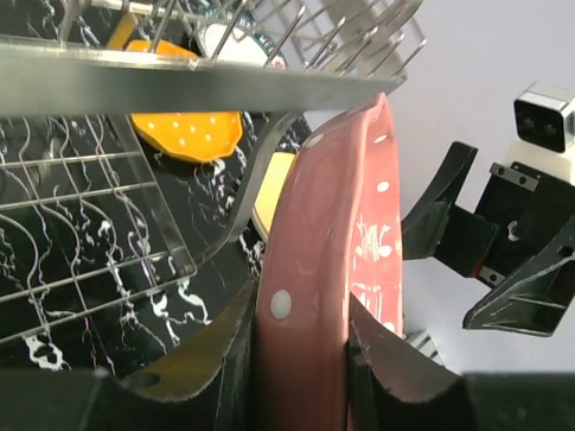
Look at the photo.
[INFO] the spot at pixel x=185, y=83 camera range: 17.2 cm
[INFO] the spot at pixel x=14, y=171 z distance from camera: 48.8 cm
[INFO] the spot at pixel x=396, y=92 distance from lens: 79.7 cm
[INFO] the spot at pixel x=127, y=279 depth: 51.5 cm
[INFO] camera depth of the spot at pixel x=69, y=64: 13.4 cm
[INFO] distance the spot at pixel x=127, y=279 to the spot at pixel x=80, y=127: 19.4 cm
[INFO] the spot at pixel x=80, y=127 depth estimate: 56.2 cm
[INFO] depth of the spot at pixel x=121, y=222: 54.2 cm
